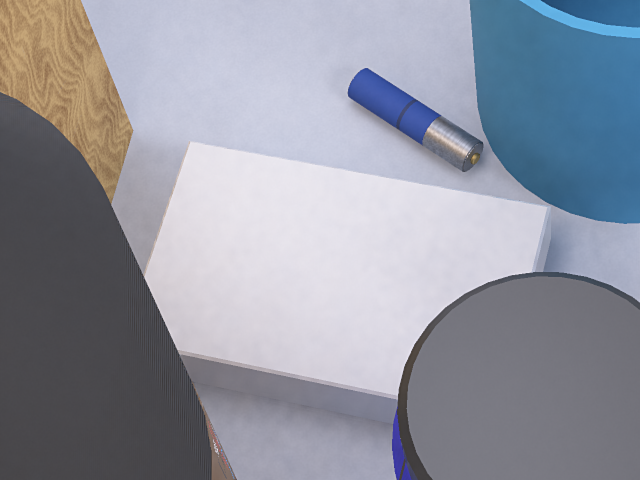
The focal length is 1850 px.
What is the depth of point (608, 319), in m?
0.356
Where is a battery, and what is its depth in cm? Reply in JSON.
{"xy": [415, 119], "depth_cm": 54.4}
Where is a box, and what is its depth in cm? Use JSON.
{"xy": [322, 272], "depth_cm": 51.3}
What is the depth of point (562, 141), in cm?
50.2
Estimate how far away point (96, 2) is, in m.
0.589
